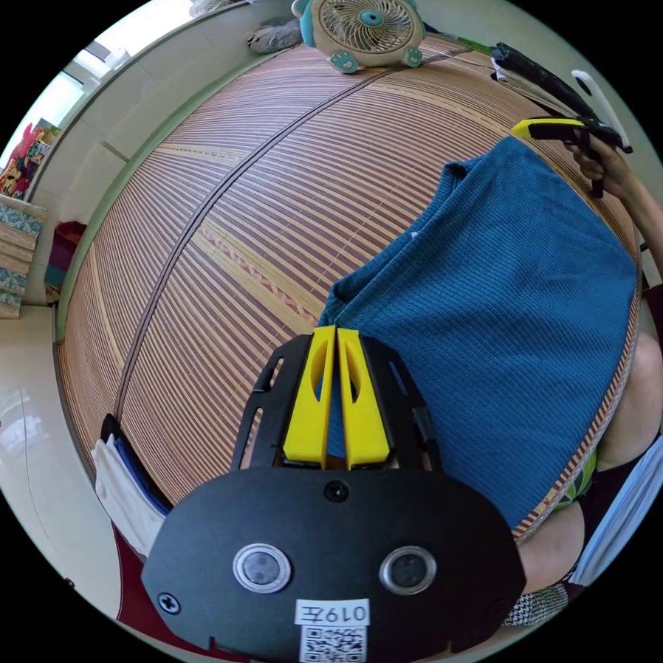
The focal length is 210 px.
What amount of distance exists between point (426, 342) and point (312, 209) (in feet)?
0.648

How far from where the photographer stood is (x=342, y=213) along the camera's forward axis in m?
0.217

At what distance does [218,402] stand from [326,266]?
0.209 m

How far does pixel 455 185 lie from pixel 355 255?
0.506ft

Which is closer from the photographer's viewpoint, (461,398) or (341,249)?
(461,398)

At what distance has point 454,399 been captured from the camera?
0.164 metres

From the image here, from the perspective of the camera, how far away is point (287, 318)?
21.7cm

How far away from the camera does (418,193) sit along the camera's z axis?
0.199 meters

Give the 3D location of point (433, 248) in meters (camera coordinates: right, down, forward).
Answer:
(0.101, -0.082, 0.180)

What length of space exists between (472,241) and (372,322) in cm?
14.4

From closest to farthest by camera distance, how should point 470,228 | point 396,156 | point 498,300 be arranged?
point 498,300
point 470,228
point 396,156

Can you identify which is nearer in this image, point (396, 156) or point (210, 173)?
point (396, 156)

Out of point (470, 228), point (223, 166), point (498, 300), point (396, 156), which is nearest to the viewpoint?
point (498, 300)

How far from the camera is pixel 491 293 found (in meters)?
0.155

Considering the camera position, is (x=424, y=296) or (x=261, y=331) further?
(x=261, y=331)

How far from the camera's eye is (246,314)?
229mm

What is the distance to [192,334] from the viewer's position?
0.811 feet

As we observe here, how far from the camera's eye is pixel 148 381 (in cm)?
27.2

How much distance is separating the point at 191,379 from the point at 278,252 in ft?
0.677

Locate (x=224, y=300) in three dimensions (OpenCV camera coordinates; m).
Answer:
(-0.135, -0.040, 0.239)

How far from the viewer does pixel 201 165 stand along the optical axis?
0.298 m

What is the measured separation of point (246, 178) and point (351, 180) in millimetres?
171

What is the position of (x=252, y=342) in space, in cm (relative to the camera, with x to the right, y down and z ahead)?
(-8.9, 1.3, 22.4)
